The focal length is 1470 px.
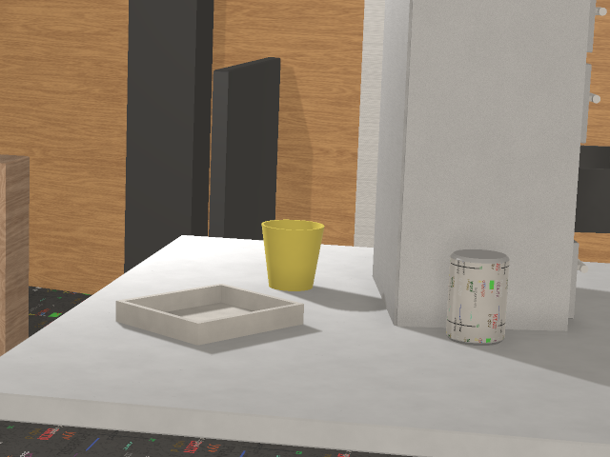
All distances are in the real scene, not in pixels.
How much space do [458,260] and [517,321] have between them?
0.155 metres

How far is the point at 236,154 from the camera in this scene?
167.94 inches

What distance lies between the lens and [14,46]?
5530 mm

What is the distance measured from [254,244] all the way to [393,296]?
1.882 feet

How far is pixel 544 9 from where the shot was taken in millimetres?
1850

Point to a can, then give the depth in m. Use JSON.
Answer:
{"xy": [477, 297], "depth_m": 1.811}

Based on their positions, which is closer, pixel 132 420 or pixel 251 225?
pixel 132 420

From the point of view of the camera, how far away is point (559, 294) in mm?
1913

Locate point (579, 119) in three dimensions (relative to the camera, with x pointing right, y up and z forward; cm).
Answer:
(35.2, 14.0, 187.6)

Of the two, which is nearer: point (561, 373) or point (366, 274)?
point (561, 373)

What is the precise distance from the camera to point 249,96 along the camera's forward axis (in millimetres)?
4392

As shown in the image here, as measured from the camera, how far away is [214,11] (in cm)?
516.8

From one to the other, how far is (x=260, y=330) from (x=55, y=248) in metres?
3.837

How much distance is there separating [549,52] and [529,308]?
33.3 cm

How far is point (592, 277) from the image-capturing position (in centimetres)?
229.1

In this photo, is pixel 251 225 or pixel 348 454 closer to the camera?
pixel 348 454

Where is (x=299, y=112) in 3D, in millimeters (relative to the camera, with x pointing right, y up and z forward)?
(-18, 402, 5088)

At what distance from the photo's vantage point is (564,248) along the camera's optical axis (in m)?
1.903
